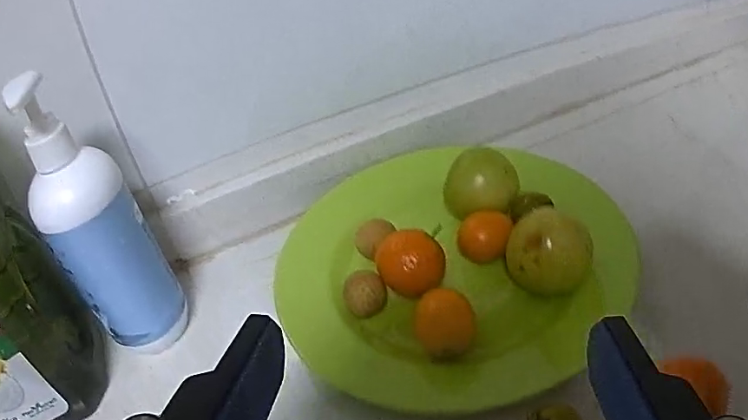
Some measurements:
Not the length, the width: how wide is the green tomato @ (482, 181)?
48 millimeters
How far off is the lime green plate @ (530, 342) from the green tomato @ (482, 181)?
107 millimeters
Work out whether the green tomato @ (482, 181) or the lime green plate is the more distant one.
the green tomato
